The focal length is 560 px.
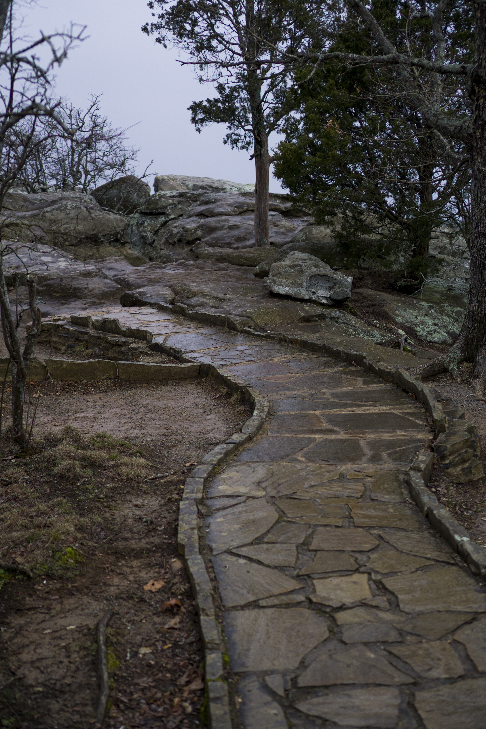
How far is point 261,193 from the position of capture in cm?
1555

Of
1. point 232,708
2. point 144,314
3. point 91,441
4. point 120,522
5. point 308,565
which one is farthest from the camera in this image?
point 144,314

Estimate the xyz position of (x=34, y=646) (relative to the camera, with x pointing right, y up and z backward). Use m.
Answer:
(-0.99, -1.34, -2.65)

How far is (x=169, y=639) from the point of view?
109 inches

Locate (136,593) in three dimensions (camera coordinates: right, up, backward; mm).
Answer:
(-593, -1271, -3102)

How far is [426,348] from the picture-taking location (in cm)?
1130

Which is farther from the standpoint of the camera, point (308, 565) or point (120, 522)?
point (120, 522)

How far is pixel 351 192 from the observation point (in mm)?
12523

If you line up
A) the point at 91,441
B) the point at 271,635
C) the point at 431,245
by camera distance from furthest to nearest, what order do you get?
the point at 431,245 → the point at 91,441 → the point at 271,635

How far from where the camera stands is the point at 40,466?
466 cm

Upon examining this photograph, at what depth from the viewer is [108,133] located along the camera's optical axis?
5.41m

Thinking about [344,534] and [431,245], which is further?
[431,245]

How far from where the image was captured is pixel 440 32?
8641 millimetres

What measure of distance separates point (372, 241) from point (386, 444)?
9127mm

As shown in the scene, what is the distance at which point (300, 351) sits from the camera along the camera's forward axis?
9.06 meters

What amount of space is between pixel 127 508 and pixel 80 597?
3.46 ft

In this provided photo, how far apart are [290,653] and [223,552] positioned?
3.09 ft

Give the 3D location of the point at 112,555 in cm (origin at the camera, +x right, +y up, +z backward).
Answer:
(-81, -119, -347)

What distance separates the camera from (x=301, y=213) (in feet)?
66.7

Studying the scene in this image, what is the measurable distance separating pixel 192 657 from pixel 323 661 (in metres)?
0.62

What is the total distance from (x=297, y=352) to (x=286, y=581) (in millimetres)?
6099

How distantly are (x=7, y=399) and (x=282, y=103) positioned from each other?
10867 mm
